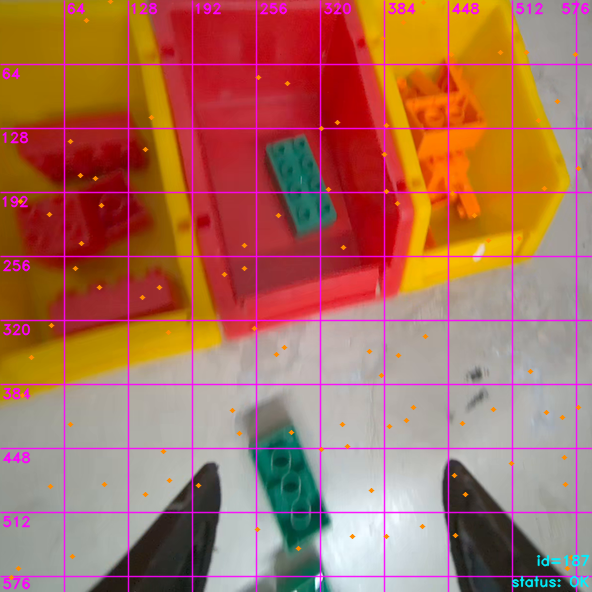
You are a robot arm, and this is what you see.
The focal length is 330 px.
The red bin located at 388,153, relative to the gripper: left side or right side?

Right

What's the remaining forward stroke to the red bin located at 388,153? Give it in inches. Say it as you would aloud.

Six inches

